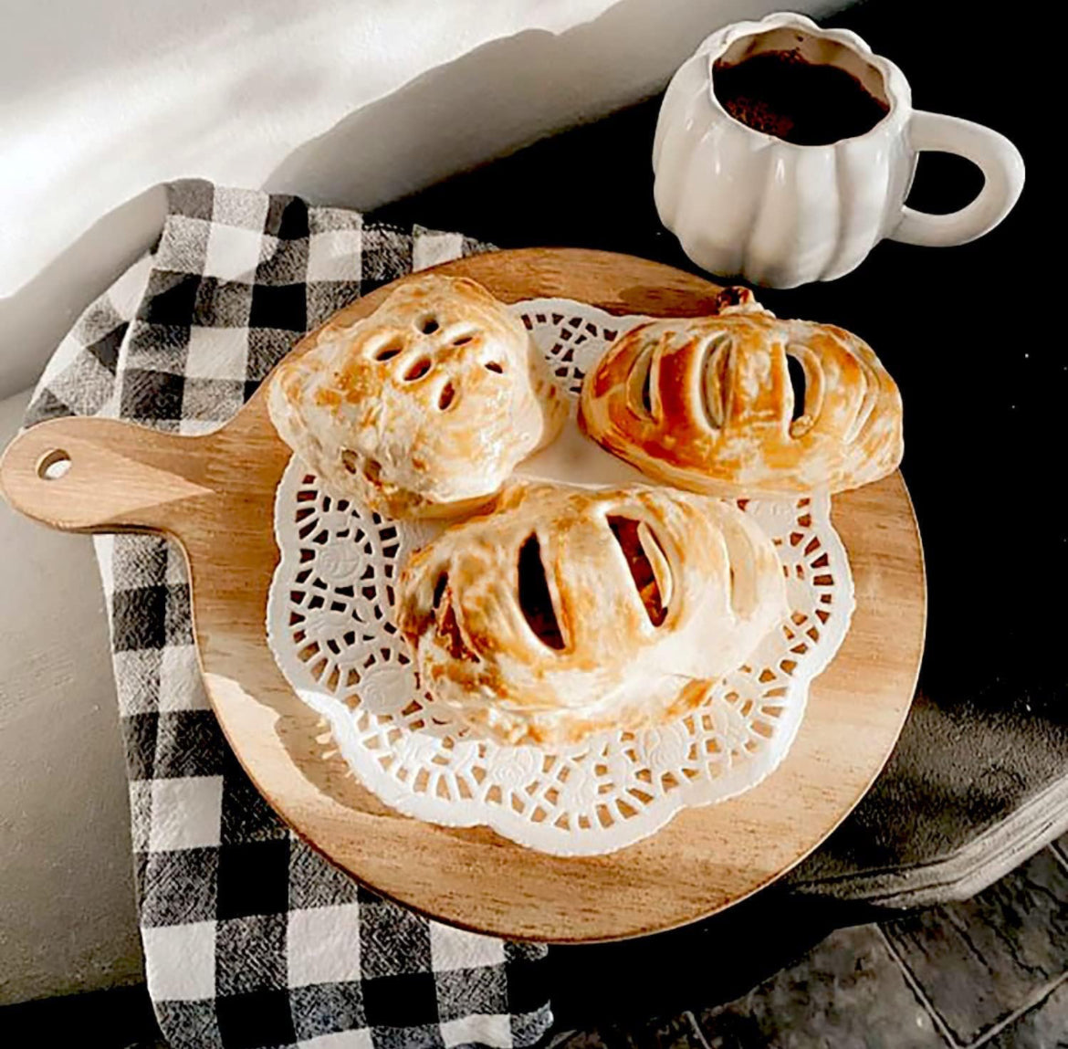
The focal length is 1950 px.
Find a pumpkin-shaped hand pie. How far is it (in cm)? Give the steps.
Position in the image: (586, 607)
Endpoints: (407, 635), (782, 578)
Span in pixels = sqrt((782 - 407)^2 + (635 - 578)^2) = 379 px
Real span ≈ 12.6 cm
Depth = focal length * real span / span in pixels = 1950 * 12.6 / 379 = 64.8 cm
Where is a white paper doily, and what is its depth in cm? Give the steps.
Position in the image: (536, 782)
Endpoints: (267, 624), (805, 688)
Span in pixels = sqrt((805 - 267)^2 + (688 - 624)^2) = 542 px
Real span ≈ 18.9 cm
Depth = focal length * real span / span in pixels = 1950 * 18.9 / 542 = 68.0 cm
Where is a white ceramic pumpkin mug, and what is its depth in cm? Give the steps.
Position in the image: (810, 183)
Endpoints: (653, 154), (1021, 183)
Span in pixels = sqrt((1021 - 653)^2 + (183 - 154)^2) = 369 px
Real span ≈ 13.8 cm
Depth = focal length * real span / span in pixels = 1950 * 13.8 / 369 = 72.9 cm
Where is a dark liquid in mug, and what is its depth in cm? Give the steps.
Position in the image: (796, 99)
Endpoints: (712, 79), (884, 115)
Span in pixels = sqrt((884 - 712)^2 + (115 - 79)^2) = 176 px
Real span ≈ 6.6 cm
Depth = focal length * real span / span in pixels = 1950 * 6.6 / 176 = 73.1 cm
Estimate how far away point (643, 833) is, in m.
0.660
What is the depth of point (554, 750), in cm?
66.1
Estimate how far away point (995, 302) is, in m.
0.811
